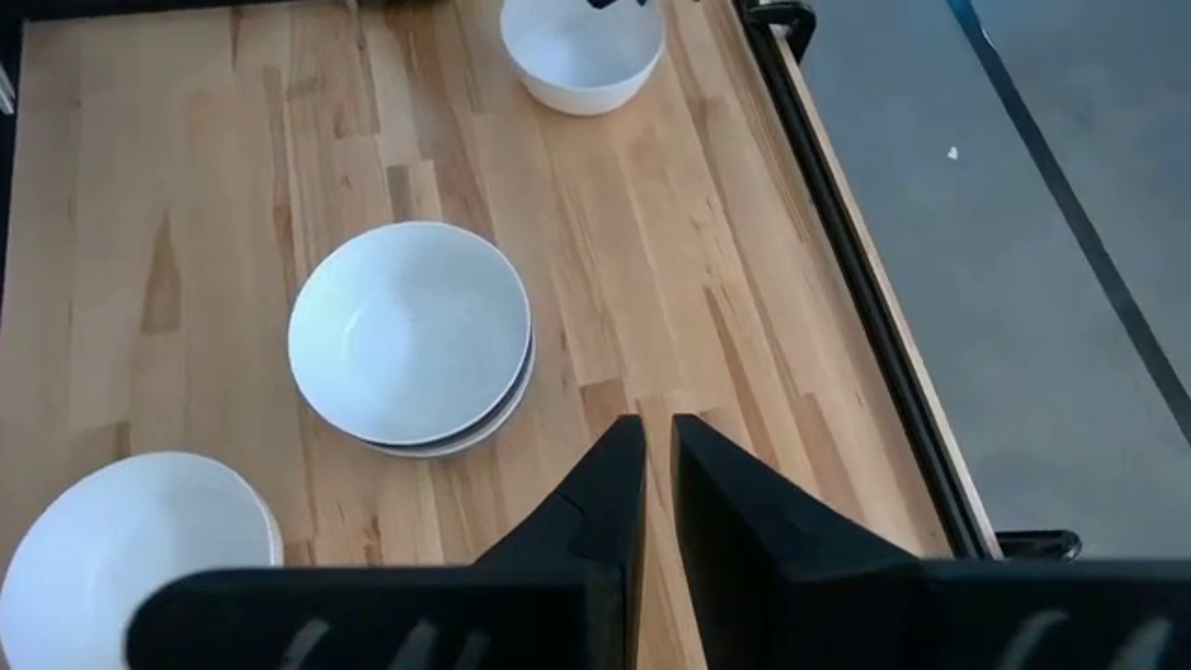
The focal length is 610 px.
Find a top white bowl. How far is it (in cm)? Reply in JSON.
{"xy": [412, 308], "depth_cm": 47.2}
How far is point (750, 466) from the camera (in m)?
0.082
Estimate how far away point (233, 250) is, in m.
0.535
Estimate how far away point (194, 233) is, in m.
0.536
